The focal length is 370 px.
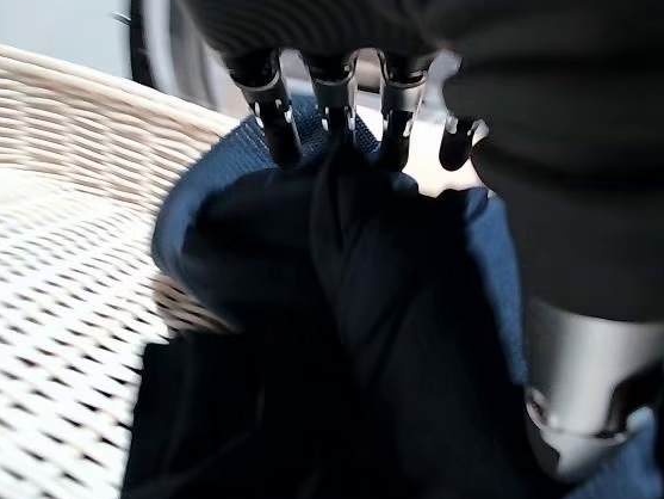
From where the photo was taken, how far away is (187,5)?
0.264 ft

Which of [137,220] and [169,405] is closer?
[169,405]

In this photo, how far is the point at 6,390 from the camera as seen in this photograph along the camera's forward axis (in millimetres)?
123

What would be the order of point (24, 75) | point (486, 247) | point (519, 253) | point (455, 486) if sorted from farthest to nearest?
1. point (24, 75)
2. point (486, 247)
3. point (455, 486)
4. point (519, 253)

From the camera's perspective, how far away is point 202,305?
0.167m

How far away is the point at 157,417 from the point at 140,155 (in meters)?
0.180

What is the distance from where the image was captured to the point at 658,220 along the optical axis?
4.8 cm

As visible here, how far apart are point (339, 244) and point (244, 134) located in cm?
7.8

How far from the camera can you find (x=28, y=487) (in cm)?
10.2

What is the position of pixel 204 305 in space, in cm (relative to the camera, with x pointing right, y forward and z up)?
(-5.6, 16.5, -2.4)

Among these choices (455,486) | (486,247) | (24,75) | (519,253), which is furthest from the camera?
(24,75)

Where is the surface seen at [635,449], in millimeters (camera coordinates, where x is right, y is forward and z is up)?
(85, 98, -56)

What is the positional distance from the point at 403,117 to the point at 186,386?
0.410 feet

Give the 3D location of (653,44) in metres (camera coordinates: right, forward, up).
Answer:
(0.037, 0.042, 0.023)

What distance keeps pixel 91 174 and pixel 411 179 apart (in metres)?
0.214

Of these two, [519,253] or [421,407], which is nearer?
[519,253]

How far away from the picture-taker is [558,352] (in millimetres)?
68

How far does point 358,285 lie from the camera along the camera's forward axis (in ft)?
0.413

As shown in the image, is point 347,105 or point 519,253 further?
point 347,105

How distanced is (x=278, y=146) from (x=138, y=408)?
10.8 cm

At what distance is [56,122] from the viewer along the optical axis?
24.6 cm

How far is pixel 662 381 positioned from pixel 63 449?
0.508ft

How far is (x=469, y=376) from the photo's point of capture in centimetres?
10.1
